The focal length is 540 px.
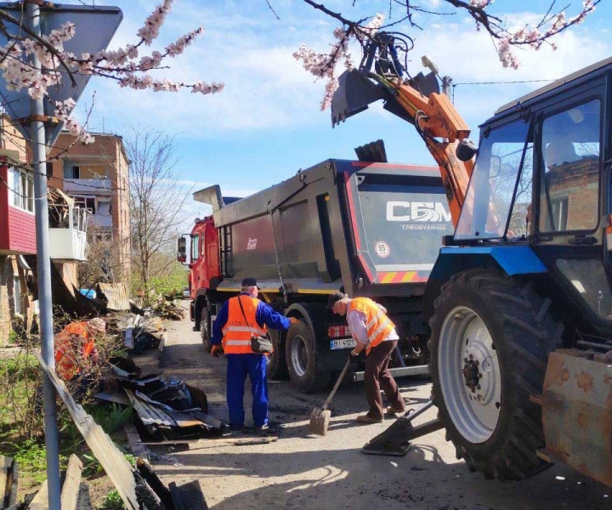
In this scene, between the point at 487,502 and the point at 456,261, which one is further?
the point at 456,261

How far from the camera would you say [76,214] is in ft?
74.5

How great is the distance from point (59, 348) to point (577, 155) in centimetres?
513

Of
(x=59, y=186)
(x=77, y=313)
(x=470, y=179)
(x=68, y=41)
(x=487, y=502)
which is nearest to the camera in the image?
(x=68, y=41)

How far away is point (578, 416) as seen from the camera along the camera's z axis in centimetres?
270

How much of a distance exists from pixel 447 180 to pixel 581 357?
12.7 feet

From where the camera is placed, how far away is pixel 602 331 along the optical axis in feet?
10.2

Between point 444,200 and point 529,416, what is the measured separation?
457 centimetres

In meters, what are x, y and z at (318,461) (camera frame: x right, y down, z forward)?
(0.11, 1.82, 4.73)

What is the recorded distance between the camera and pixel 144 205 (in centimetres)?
2480

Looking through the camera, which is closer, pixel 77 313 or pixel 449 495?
pixel 449 495

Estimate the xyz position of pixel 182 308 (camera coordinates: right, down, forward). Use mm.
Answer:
(-5034, 2197, 21969)

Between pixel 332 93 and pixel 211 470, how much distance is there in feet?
13.3

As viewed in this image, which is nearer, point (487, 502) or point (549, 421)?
point (549, 421)

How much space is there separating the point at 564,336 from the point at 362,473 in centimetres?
197

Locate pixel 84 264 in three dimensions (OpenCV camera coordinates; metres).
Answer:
(-10.40, 0.46, 25.36)

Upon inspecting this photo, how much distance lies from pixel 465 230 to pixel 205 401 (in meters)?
3.62

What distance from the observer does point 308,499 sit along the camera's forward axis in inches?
155

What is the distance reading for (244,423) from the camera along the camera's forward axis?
6.12 meters

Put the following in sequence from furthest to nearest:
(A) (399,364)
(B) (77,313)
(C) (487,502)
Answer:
(B) (77,313) > (A) (399,364) > (C) (487,502)

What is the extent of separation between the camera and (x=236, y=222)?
33.7ft

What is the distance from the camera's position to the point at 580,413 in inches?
106

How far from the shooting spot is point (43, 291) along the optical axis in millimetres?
2615
